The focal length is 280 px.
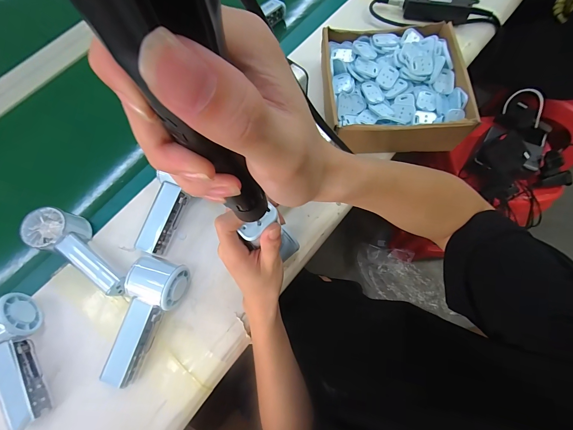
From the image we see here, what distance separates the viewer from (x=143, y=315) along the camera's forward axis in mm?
343

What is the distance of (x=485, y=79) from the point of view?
82.7 cm

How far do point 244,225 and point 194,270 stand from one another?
18.5cm

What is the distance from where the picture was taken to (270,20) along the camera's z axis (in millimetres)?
537

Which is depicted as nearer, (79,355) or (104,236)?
(79,355)

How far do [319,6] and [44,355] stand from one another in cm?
71.7

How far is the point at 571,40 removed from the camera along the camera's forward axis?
644 millimetres

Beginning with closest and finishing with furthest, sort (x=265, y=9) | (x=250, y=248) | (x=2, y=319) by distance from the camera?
(x=250, y=248) → (x=2, y=319) → (x=265, y=9)

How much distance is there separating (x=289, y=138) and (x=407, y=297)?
1.105m

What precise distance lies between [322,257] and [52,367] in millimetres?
898

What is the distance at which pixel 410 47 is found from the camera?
438mm

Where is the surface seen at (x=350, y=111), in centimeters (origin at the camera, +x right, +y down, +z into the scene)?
(9.9, -16.0, 43.4)

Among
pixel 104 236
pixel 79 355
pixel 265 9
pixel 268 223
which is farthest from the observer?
pixel 265 9

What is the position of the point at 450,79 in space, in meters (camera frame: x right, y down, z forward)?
(0.249, -0.205, 0.425)

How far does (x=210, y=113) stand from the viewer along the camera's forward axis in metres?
0.074

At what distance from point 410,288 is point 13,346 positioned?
1.071m

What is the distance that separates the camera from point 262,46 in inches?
4.22

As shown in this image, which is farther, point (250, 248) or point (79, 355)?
point (79, 355)

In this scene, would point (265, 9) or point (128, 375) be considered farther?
point (265, 9)

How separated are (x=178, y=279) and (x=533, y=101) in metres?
0.917

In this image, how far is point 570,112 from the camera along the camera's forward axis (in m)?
0.798

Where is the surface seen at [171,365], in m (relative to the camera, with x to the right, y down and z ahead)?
(-0.143, 0.188, 0.350)

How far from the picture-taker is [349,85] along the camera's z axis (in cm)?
43.4
